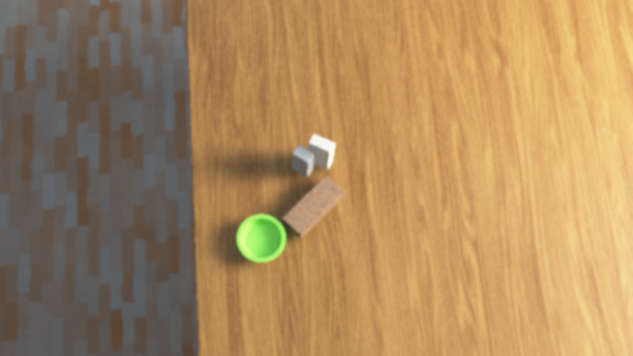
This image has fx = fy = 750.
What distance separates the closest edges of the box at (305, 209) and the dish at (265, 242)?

0.6 cm.

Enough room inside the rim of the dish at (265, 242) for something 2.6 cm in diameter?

Yes.

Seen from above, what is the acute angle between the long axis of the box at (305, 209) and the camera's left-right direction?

46°.

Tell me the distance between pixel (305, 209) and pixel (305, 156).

6.8 cm.

